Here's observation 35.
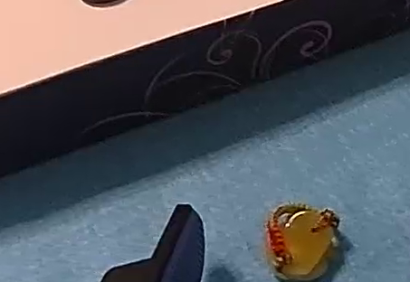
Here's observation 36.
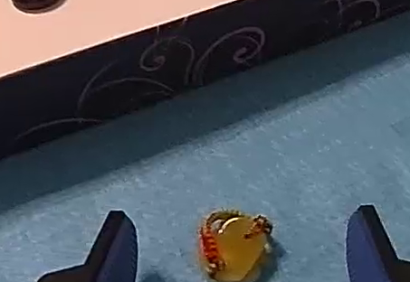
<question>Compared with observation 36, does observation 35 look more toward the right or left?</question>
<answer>left</answer>
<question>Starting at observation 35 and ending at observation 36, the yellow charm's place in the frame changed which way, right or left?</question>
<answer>left</answer>
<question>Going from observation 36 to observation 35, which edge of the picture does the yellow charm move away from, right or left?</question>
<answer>left</answer>
